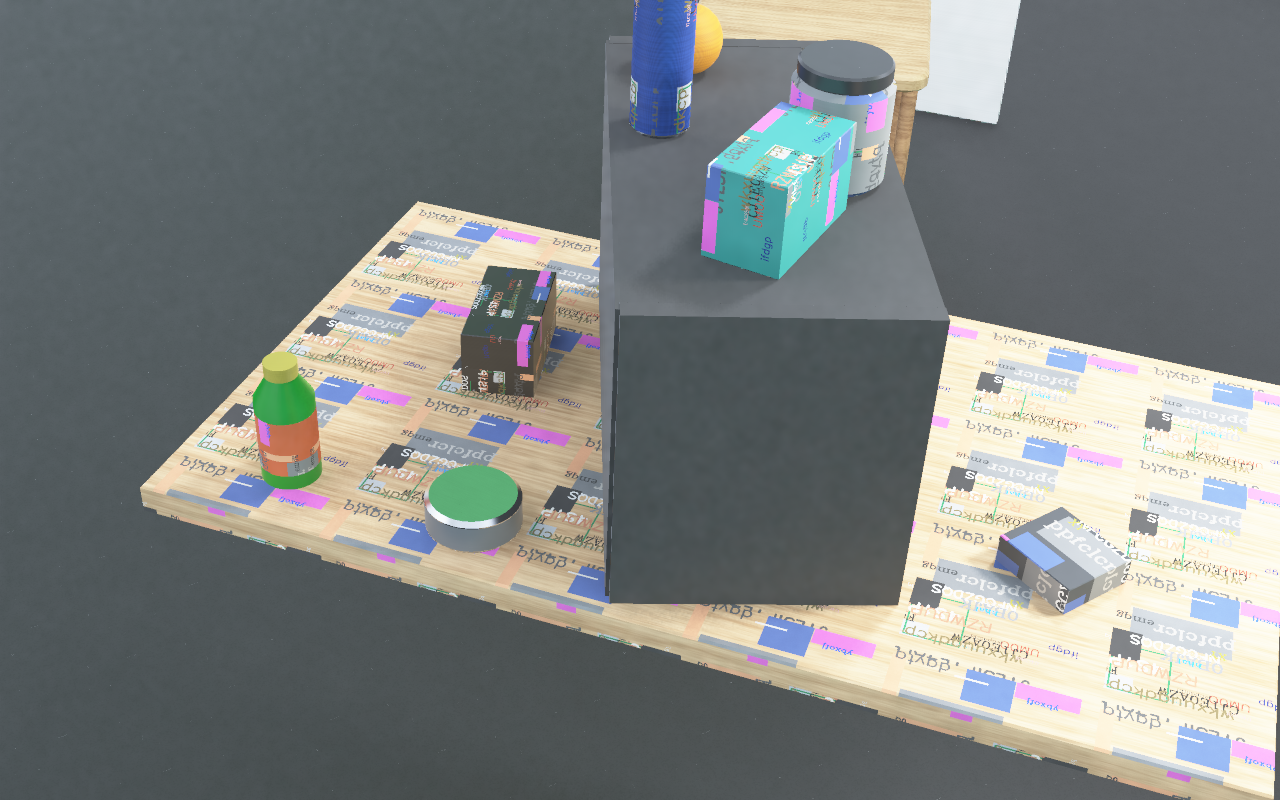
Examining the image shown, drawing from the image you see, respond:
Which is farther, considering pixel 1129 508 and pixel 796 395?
pixel 1129 508

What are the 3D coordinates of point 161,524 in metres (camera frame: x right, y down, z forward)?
(-0.737, 0.192, 2.468)

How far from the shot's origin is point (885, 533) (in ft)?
4.244

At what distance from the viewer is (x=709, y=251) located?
4.030ft

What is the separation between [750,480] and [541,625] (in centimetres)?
112.1

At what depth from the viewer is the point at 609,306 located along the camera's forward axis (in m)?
1.314

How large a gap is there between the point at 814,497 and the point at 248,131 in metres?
2.566

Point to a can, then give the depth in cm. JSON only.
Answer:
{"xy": [473, 509], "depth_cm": 136.6}

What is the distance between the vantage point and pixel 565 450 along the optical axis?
1.494 meters

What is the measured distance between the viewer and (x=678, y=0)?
131.4 cm

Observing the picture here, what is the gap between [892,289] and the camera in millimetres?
1206

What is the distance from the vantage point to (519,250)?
5.847 ft

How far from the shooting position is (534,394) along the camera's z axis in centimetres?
156.1

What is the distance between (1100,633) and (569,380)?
562mm

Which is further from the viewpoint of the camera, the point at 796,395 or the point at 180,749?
the point at 180,749

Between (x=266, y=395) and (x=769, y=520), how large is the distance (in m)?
0.450

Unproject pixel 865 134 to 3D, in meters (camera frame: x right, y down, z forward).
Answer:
(0.180, -0.212, 1.281)

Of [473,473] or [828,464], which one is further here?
[473,473]
